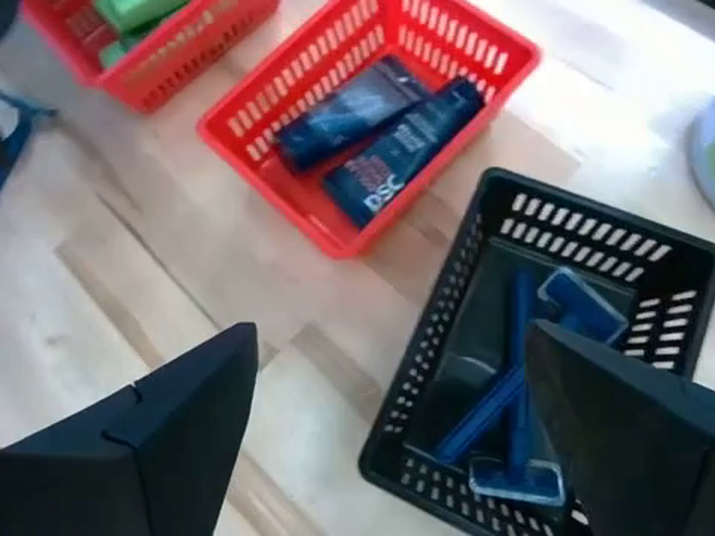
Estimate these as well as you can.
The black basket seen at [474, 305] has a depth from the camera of 267 millimetres.
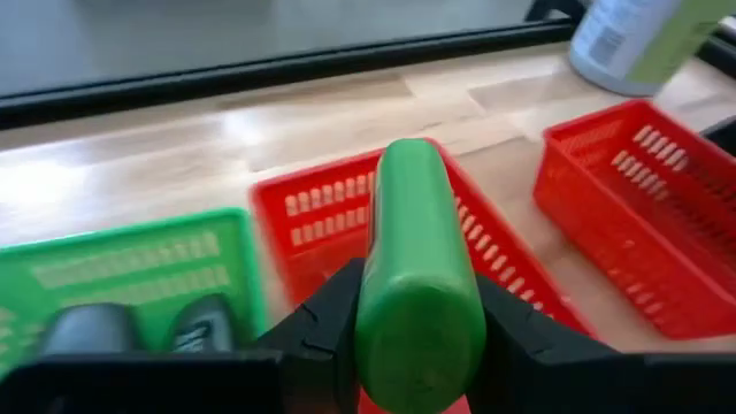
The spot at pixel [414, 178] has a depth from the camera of 104 millimetres.
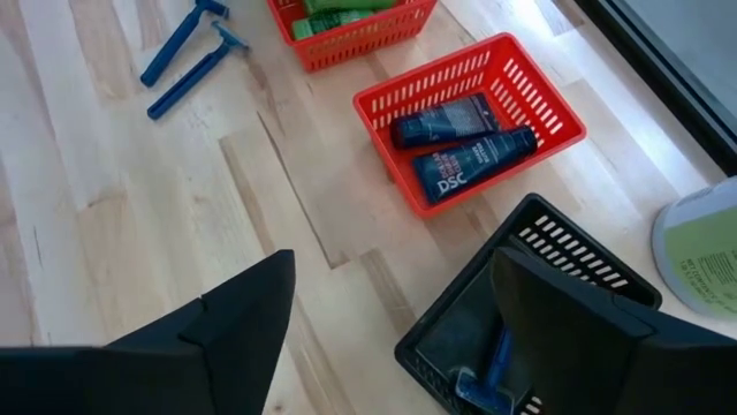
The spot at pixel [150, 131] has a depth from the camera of 344 millimetres.
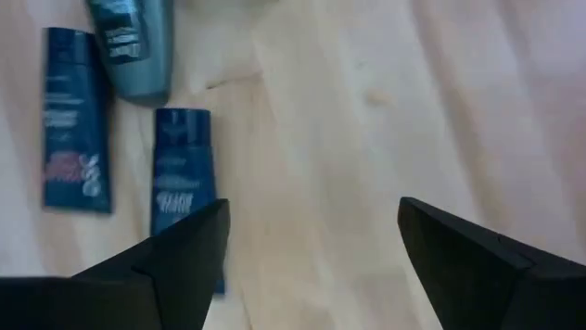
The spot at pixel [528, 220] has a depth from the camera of 142 millimetres.
